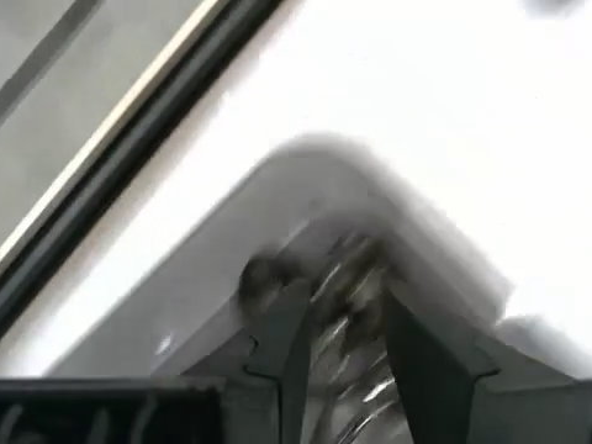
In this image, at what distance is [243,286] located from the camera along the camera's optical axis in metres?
0.208

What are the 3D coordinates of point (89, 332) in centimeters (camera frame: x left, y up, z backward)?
(12.3, -6.6, -24.0)

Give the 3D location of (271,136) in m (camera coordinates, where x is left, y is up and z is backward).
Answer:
(0.013, 0.048, -0.225)

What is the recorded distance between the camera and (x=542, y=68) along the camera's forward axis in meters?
0.195

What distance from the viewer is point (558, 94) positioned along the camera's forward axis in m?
0.192

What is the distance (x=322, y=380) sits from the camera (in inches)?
7.74

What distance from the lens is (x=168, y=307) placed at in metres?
0.228

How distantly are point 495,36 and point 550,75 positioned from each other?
3.4cm

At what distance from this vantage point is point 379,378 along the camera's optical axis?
0.194 meters

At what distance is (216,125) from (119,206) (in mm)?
77

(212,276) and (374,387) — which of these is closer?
(374,387)

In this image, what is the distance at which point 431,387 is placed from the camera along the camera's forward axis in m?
0.072

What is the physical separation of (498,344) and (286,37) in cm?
20.9

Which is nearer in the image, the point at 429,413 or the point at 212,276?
the point at 429,413

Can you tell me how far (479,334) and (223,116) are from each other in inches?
7.73

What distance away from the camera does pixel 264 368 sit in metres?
0.060

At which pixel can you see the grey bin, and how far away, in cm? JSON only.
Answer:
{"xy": [333, 160], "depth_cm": 21.5}

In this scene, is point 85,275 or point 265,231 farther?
point 85,275
